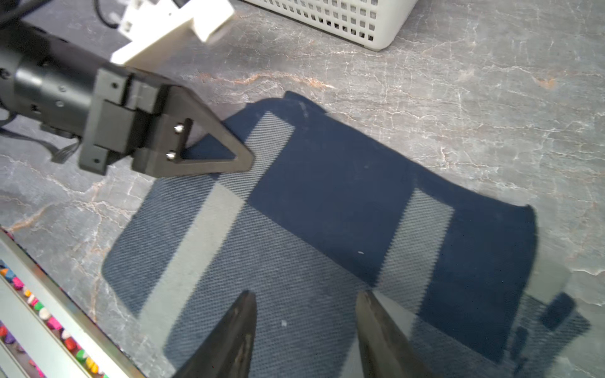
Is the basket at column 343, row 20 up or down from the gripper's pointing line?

It's up.

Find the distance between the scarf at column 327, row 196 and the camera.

197 mm.

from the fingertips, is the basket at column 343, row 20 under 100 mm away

no

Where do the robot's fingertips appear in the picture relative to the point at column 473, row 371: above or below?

In the picture, the robot's fingertips are above the point at column 473, row 371.

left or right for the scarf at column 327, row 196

Right, no doubt.

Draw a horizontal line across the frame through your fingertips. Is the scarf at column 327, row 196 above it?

Yes.

